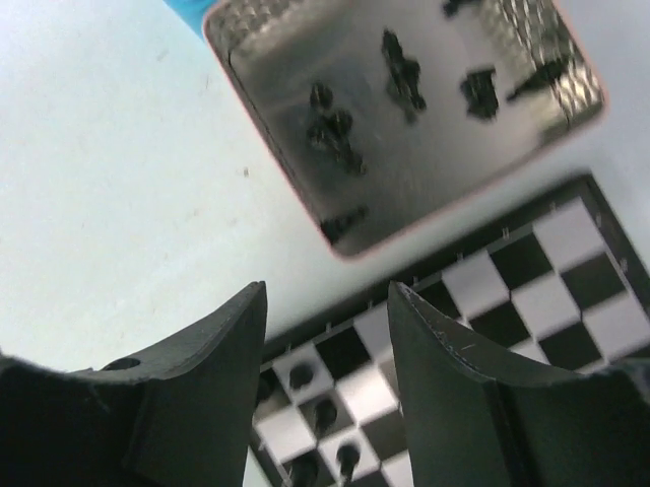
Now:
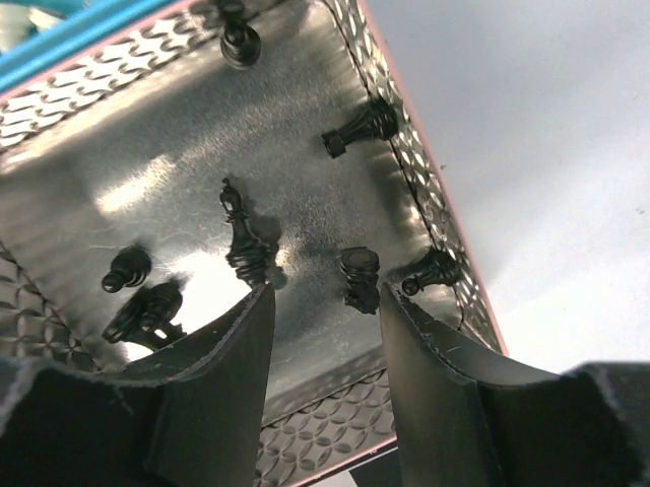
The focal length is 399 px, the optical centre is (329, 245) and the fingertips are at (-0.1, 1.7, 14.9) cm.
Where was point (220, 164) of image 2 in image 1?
[379, 22]
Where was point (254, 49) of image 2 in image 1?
out of view
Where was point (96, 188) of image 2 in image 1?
[299, 49]
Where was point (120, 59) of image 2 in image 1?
out of view
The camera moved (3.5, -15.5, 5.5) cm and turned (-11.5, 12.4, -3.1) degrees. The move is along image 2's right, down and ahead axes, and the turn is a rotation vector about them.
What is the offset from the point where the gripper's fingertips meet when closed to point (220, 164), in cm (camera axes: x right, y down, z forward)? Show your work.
Match in image 1: (379, 22)
Lens distortion: small
Without the rotation = (379, 22) rotated by (11.5, -12.4, 3.1) degrees = (309, -95)
Shift in y = -95 - 164 = -259 px
Pixels from centre = -95 - 245 = -340 px
Depth = (focal length * move down - pixels from centre * move ahead) / shift = (399 * (-15.5) - (-340) * 5.5) / (-259) = (-6184.5 - (-1870)) / (-259) = -4314.5 / (-259) = 16.7 cm
Right of the camera = (x - centre x) * depth / focal length = (220 - 329) * 16.7 / 399 = -4.6 cm
Down from the camera = (y - centre y) * depth / focal length = (164 - 245) * 16.7 / 399 = -3.4 cm
Offset = (right, down, depth) - fingertips = (-4.6, -3.4, 16.7) - (-0.1, 1.7, 14.9) = (-4.5, -5.1, 1.8) cm
Would the fingertips close on that exact spot? no
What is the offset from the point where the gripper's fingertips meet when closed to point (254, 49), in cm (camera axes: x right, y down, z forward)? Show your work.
Match in image 1: out of view, so can't triangulate
Depth: about 15.2 cm
Right of the camera = (x - centre x) * depth / focal length = (254 - 329) * 15.2 / 399 = -2.9 cm
Down from the camera = (y - centre y) * depth / focal length = (49 - 245) * 15.2 / 399 = -7.5 cm
Offset = (right, down, depth) - fingertips = (-2.9, -7.5, 15.2) - (-0.1, 1.7, 14.9) = (-2.8, -9.2, 0.3) cm
Would the fingertips close on that exact spot? no
